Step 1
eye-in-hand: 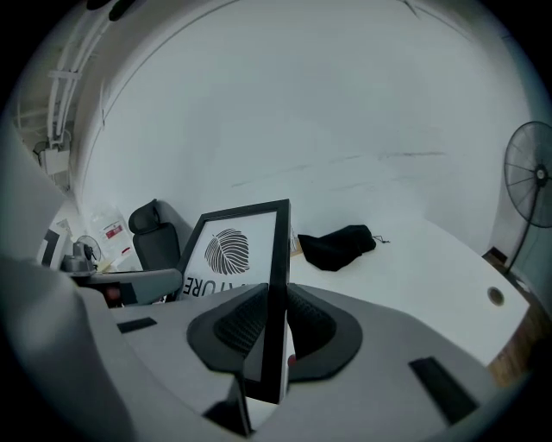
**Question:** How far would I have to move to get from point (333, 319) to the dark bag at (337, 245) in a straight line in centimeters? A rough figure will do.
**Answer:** Somewhere around 40 cm.

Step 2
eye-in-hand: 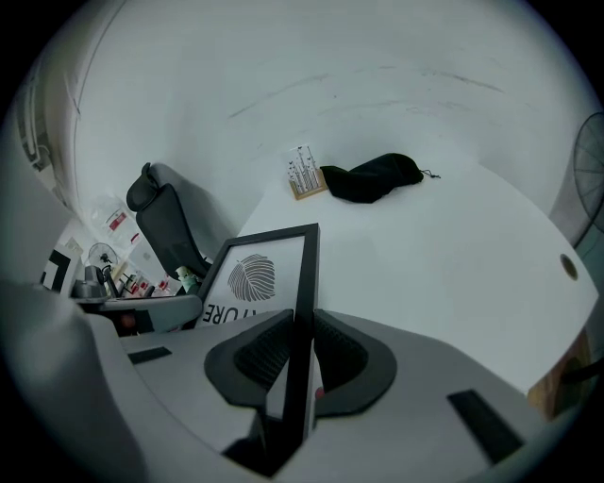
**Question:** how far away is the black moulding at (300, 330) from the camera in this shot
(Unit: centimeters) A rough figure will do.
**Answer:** The camera is 10 cm from the black moulding at (300, 330).

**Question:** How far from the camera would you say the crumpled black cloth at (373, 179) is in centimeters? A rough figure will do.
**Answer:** It's 29 cm away.

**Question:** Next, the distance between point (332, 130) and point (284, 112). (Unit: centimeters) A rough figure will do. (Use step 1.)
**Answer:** ~19 cm

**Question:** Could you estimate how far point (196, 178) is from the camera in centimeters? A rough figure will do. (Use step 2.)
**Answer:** Approximately 53 cm.

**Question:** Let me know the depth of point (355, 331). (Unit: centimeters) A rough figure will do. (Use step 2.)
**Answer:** 7 cm or so.

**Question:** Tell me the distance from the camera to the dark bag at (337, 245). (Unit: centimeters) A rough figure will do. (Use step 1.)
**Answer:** It's 42 cm away.

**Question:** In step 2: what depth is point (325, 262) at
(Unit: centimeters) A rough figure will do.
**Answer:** It's roughly 23 cm from the lens.

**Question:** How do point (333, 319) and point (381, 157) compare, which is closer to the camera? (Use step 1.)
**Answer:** The closer one is point (333, 319).

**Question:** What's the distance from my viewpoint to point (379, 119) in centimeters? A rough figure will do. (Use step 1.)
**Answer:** I'd estimate 35 cm.

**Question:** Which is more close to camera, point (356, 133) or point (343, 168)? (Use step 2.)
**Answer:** Point (356, 133) is nearer.

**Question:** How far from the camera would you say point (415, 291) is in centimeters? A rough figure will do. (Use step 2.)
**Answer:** That's 15 cm.

